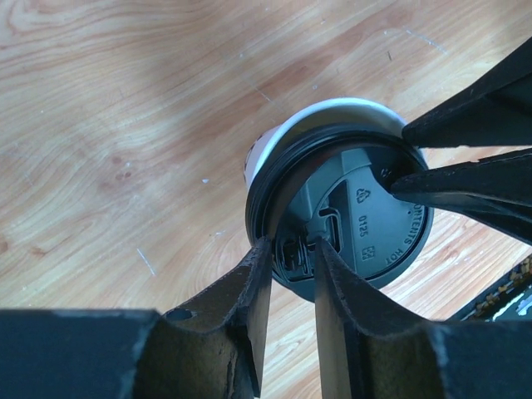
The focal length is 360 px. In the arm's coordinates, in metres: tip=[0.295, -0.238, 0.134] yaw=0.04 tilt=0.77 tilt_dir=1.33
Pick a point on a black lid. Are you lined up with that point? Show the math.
Black lid: at (320, 195)
Where the gripper would land if it went straight down: (292, 244)
Gap right in the picture: about 0.011 m
Gap up in the picture: about 0.021 m
Picture right, in the arm's axes = (cos(yaw), sin(yaw)) = (cos(0.04), sin(0.04)) = (0.999, 0.040)
Picture up, in the arm's axes = (-sin(yaw), cos(yaw)) = (-0.040, 0.999)
Move = gap right * picture right + gap up * picture up = 0.011 * (0.999, 0.040) + 0.021 * (-0.040, 0.999) = (0.010, 0.021) m
Target = tip + move = (0.295, -0.238) + (0.010, 0.021) = (0.305, -0.217) m
Length of the move = sqrt(0.010^2 + 0.021^2) = 0.023 m
Lined up (within 0.02 m)? 0.023 >= 0.02, so no
